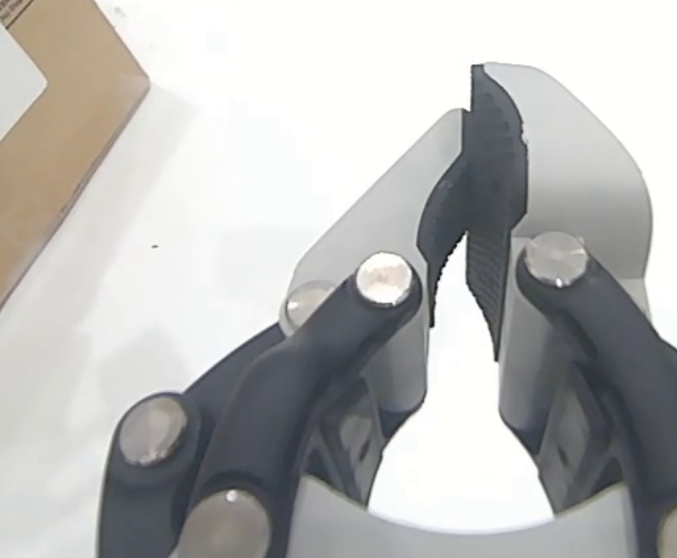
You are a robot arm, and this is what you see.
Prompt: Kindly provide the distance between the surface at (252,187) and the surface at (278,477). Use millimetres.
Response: 326

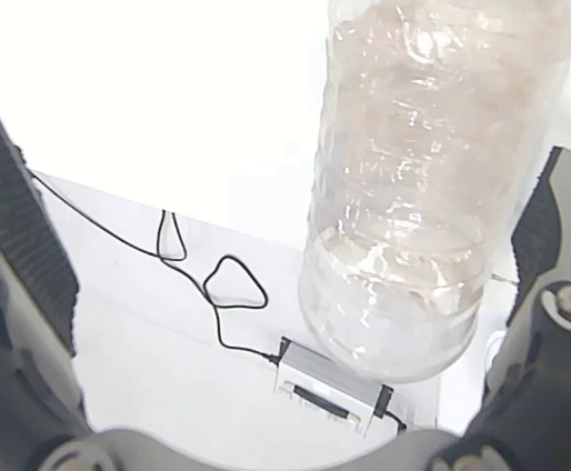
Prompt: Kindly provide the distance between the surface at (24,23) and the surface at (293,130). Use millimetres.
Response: 156

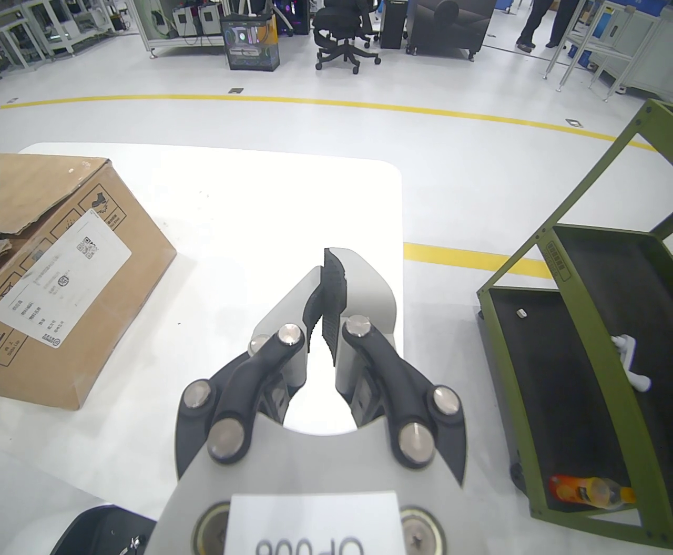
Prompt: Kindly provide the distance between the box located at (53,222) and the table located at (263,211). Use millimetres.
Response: 275

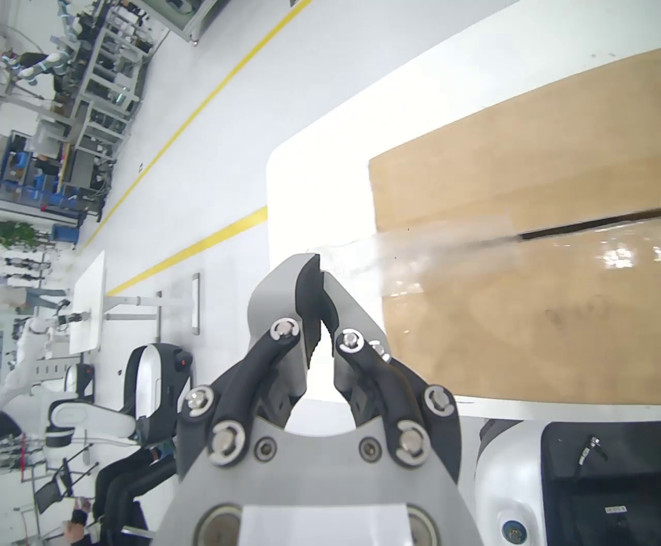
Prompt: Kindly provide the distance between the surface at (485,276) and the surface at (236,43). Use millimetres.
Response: 2950

